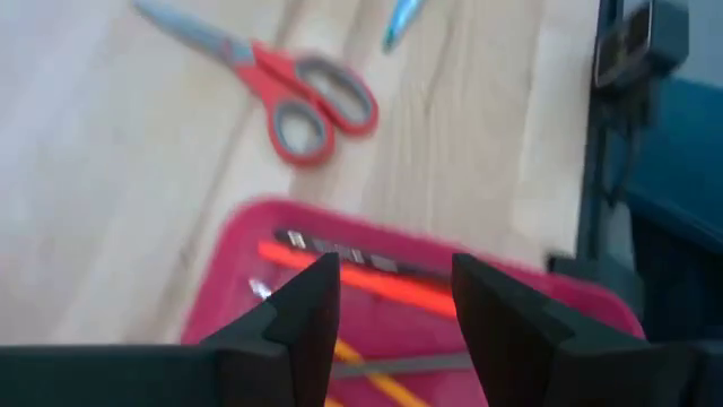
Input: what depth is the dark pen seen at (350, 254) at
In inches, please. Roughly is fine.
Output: 8
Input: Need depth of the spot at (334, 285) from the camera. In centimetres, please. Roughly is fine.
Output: 9
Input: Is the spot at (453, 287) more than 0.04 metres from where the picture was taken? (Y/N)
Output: Y
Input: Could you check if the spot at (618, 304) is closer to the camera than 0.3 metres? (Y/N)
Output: Y
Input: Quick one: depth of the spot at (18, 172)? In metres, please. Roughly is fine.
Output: 0.22
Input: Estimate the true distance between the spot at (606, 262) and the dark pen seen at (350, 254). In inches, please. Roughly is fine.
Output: 6
